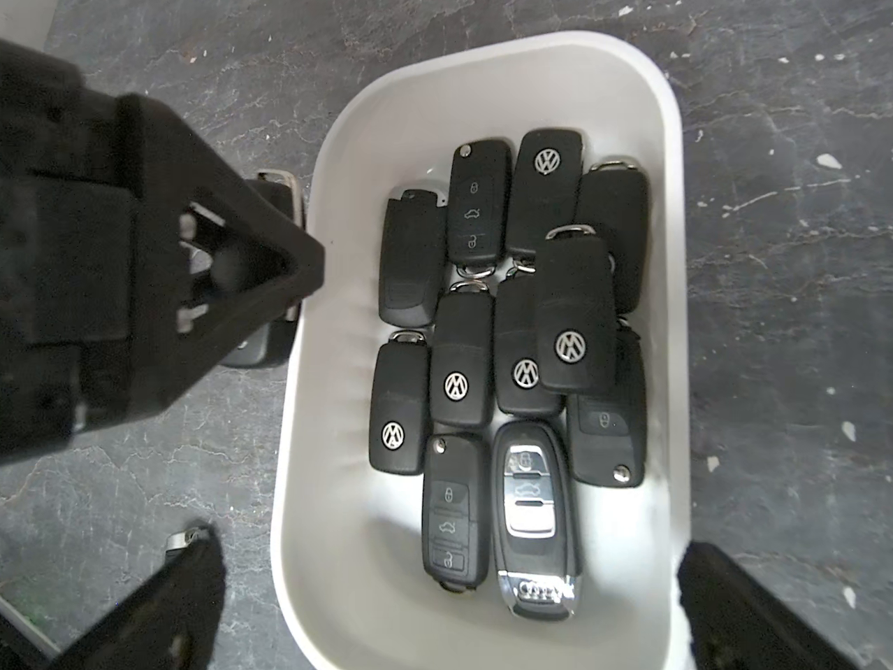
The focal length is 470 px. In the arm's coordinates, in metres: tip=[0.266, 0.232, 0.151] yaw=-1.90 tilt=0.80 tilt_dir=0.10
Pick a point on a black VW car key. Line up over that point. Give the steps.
Black VW car key: at (550, 147)
Going straight down, the gripper lands at: (572, 485)
Gap right in the picture: about -0.002 m
Gap up in the picture: about 0.149 m
Picture right, in the arm's axes = (cos(yaw), sin(yaw)) = (cos(-1.90), sin(-1.90)) = (-0.323, -0.946)
Picture up, in the arm's axes = (-sin(yaw), cos(yaw)) = (0.946, -0.323)
Move = gap right * picture right + gap up * picture up = -0.002 * (-0.323, -0.946) + 0.149 * (0.946, -0.323) = (0.142, -0.046) m
Goal = tip + move = (0.266, 0.232) + (0.142, -0.046) = (0.408, 0.186) m
Distance to move = sqrt(0.142^2 + (-0.046)^2) = 0.149 m
Lined up already (within 0.02 m)? 0.149 >= 0.02, so no
